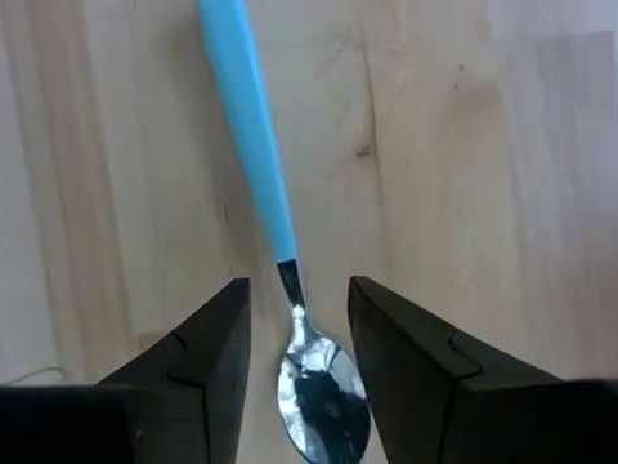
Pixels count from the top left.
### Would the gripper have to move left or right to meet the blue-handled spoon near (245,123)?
Left

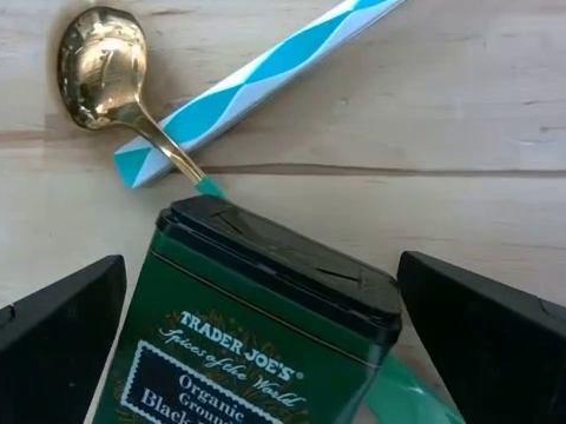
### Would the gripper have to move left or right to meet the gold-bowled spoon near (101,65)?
Left

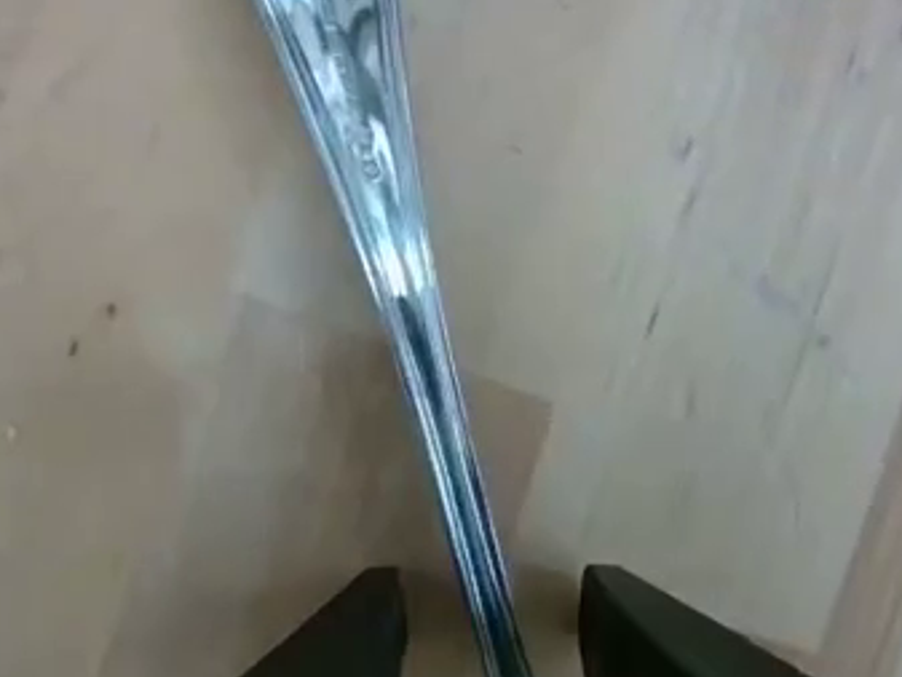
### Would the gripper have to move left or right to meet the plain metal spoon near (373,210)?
Left

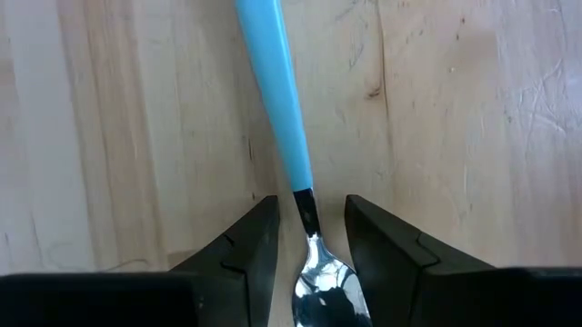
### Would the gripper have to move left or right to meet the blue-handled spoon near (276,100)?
Left

